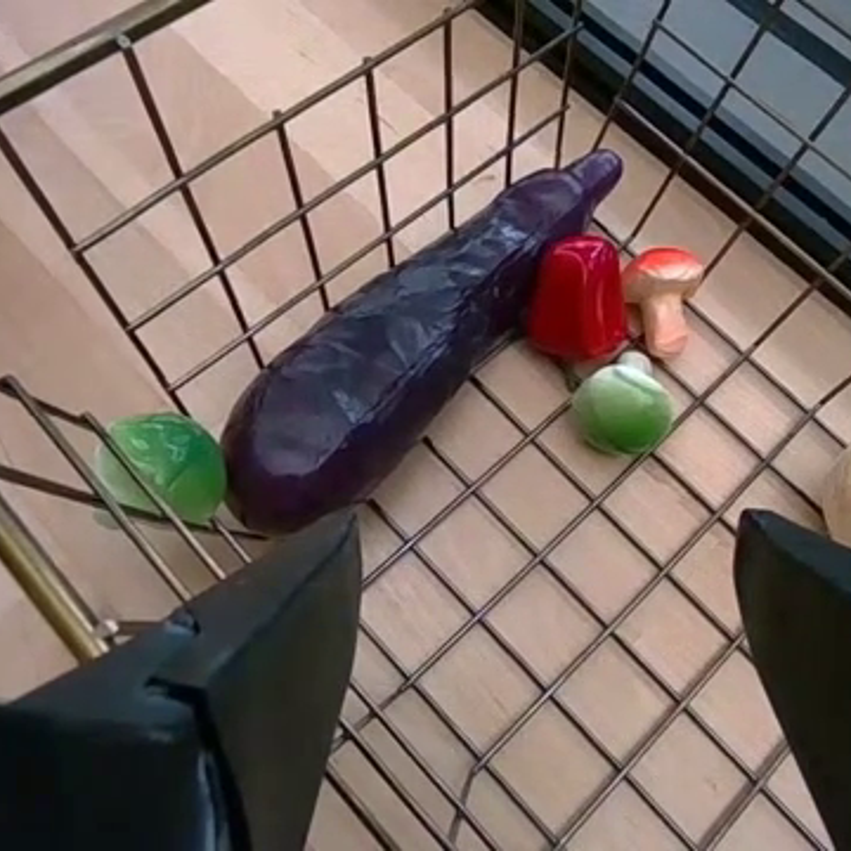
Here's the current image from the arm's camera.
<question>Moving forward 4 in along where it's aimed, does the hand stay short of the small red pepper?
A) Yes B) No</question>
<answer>A</answer>
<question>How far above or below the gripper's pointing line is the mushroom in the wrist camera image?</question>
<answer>up: 0.3 in</answer>
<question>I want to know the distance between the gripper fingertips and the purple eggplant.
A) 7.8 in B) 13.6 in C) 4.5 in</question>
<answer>C</answer>
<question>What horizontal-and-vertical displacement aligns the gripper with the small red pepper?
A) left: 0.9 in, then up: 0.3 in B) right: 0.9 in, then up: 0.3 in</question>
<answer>B</answer>
